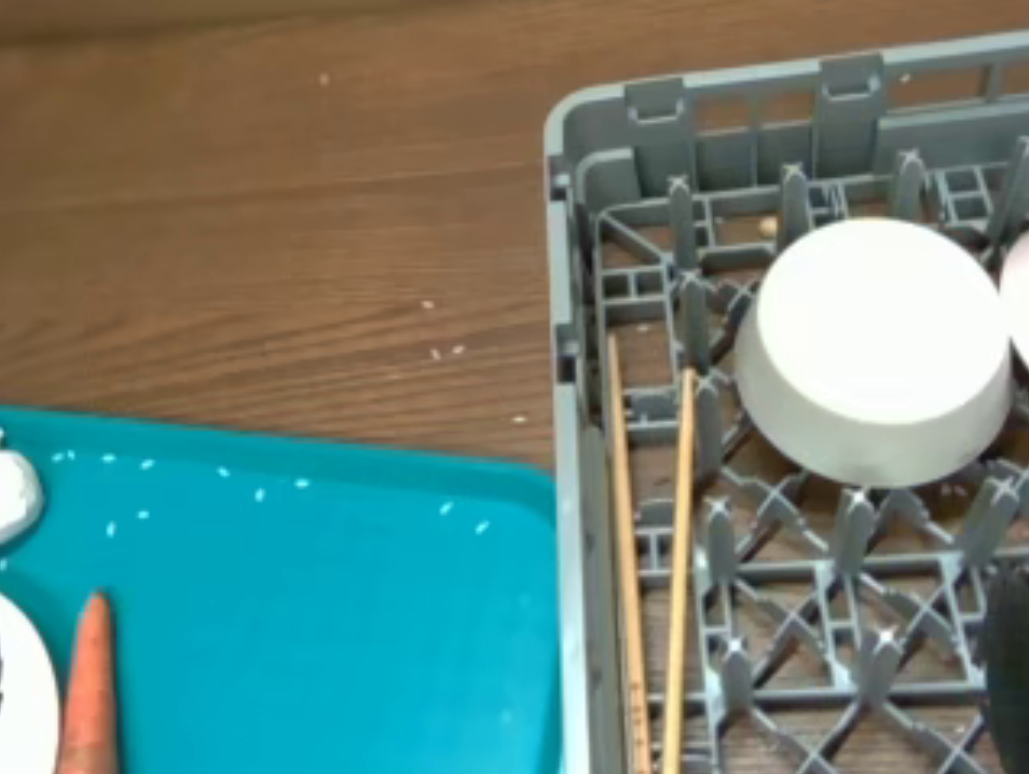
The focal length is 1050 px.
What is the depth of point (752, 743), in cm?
42.9
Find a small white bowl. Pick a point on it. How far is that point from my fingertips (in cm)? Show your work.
Where the fingertips would meet: pixel (487, 618), depth ≈ 9.5 cm
Small white bowl: pixel (875, 335), depth ≈ 42.8 cm
Ahead = object depth − fingertip depth = 42.8 − 9.5 = 33.3 cm
Right of the fingertips ≈ 15.8 cm
Down from the fingertips ≈ 0.7 cm
Straight-line distance = √(ahead² + right² + down²) = √(33.3² + 15.8² + 0.7²) = 36.9 cm
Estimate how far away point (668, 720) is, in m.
0.43
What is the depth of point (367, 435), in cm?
55.6
